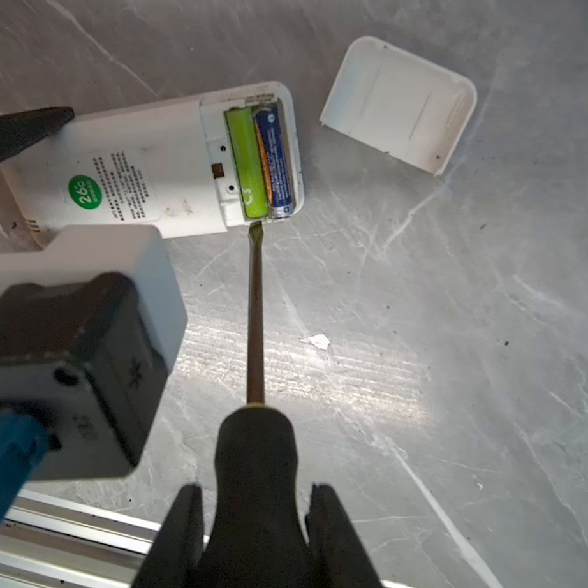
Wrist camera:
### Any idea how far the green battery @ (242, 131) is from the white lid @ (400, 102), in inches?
2.7

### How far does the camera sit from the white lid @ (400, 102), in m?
0.179

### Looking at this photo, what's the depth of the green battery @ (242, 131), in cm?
16.9

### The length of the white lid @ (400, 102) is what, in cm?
5.6

